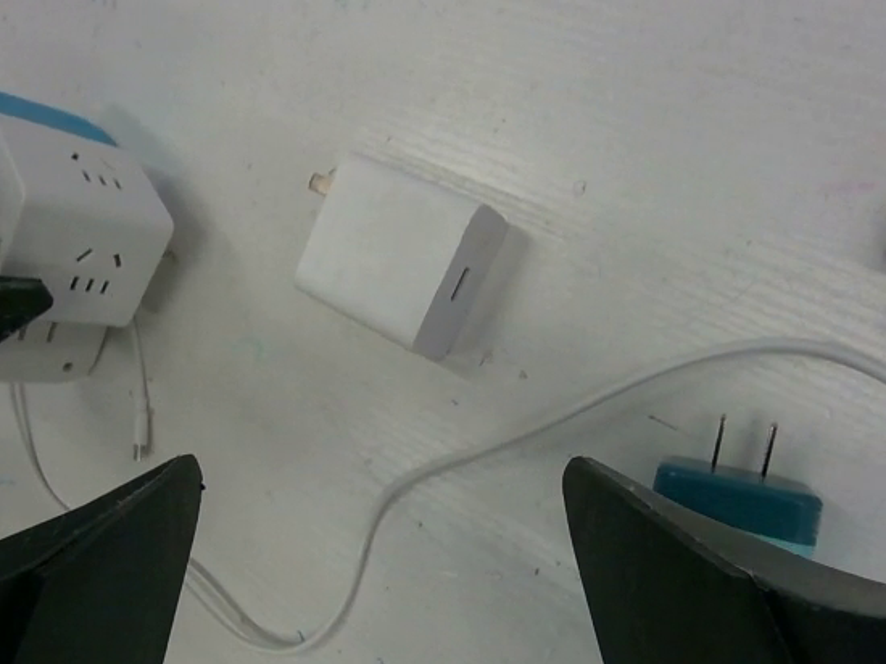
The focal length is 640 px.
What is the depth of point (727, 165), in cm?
19.0
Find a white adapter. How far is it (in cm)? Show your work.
Position in the image: (400, 250)
Endpoints: (318, 217), (477, 291)
Apparent size = sqrt((477 - 318)**2 + (291 - 217)**2) = 175 px
Real size ~ 6.1 cm
Depth = focal length * real size / apparent size = 640 * 6.1 / 175 = 22.3 cm
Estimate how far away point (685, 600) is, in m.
0.090
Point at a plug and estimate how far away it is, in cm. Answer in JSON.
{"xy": [777, 508], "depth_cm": 16.3}
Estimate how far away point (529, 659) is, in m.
0.220
